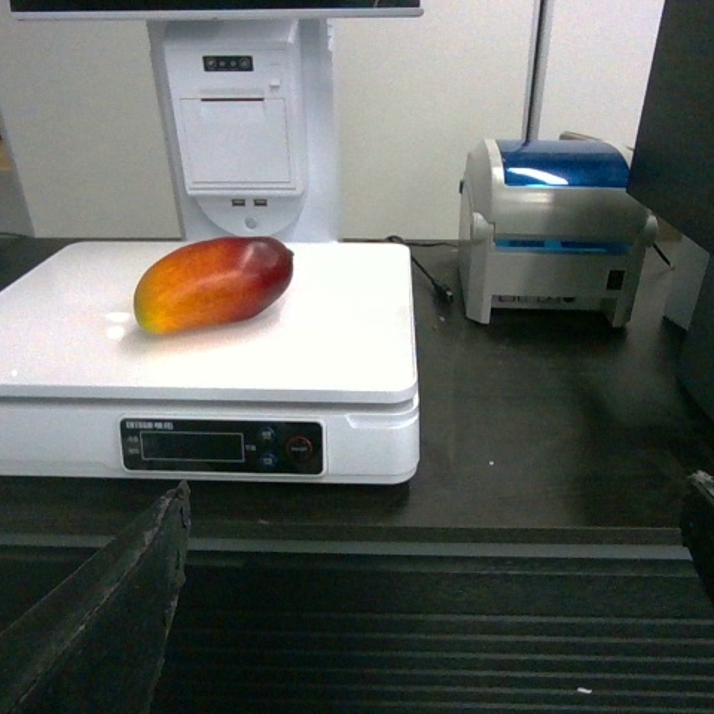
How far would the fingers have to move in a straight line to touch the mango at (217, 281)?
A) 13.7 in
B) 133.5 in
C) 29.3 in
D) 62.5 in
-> A
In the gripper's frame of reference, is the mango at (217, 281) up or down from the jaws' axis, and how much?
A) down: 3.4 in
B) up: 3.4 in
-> A
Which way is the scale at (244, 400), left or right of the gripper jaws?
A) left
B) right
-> A
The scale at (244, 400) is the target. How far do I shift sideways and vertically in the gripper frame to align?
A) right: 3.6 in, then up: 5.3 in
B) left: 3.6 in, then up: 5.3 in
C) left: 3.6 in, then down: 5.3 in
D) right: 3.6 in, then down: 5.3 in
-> C
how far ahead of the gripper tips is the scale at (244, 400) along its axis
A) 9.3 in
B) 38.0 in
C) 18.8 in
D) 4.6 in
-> A
